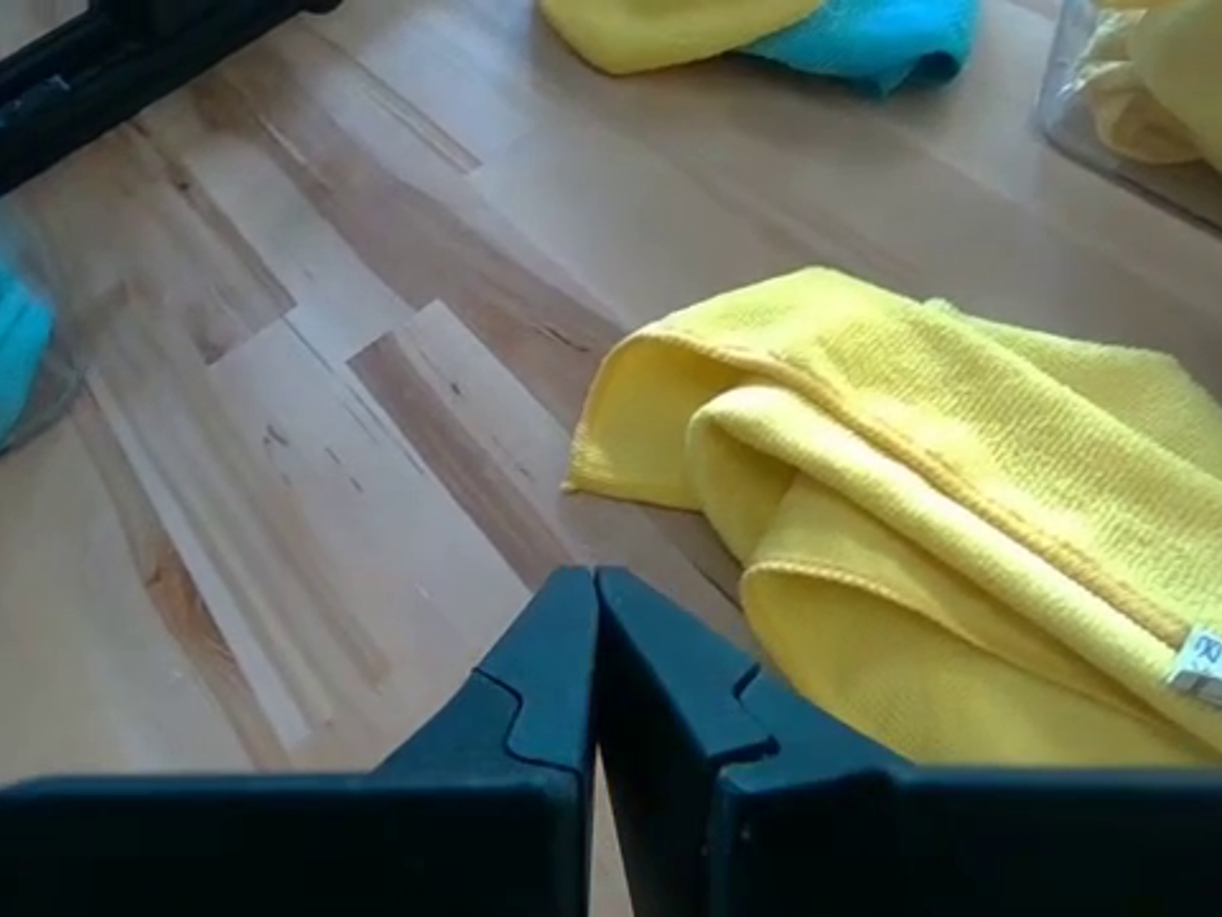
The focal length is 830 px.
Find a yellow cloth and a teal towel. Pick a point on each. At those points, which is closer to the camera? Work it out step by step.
Yellow cloth: at (996, 505), depth ≈ 21.2 cm
Teal towel: at (889, 47), depth ≈ 30.7 cm
Compare the depths: 21.2 < 30.7
Closer: yellow cloth
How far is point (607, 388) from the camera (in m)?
0.28
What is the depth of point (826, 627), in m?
0.21
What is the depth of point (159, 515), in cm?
30.1
